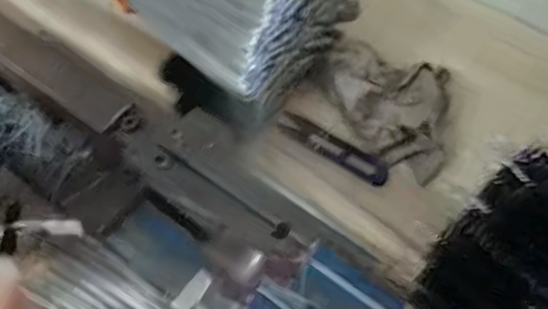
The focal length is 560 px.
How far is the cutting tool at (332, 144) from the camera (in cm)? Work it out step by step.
Edge pixels: (282, 115), (387, 178)
Real span across the line of sight ≈ 11.2 cm
Apparent span = √((387 - 282)² + (178 - 115)²) = 122 px
Depth = focal length · real span / apparent span = 560 · 11.2 / 122 = 51.4 cm
